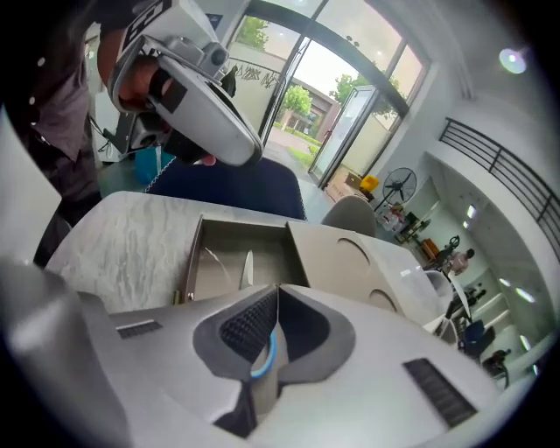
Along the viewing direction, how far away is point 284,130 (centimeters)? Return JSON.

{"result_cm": 249}

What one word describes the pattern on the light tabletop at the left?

Marbled

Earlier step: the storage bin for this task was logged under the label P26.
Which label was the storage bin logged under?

The storage bin was logged under the label P26.

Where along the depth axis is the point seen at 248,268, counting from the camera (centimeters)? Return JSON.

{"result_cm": 18}

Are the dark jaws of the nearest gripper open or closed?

Nearly closed

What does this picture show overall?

A robot gripper reaches toward an open box on a table, with another gripper device at upper left and a bright, high-ceilinged room with open glass doors behind.

